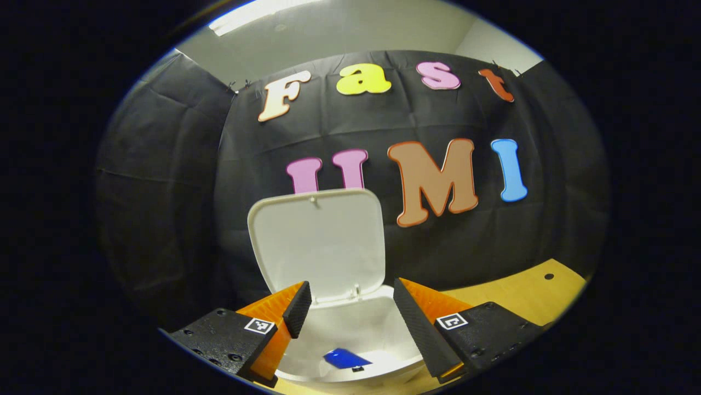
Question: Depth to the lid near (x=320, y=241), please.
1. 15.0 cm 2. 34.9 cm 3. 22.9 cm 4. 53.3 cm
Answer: 3.

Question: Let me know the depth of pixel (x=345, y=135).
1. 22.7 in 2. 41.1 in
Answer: 1.

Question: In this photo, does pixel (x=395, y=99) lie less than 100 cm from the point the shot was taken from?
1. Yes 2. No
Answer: 1.

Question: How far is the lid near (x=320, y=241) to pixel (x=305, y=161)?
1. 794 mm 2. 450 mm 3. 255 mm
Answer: 2.

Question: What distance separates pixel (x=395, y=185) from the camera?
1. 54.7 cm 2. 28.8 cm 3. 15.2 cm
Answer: 1.

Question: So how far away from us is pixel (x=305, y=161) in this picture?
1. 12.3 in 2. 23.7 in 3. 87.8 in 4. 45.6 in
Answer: 2.

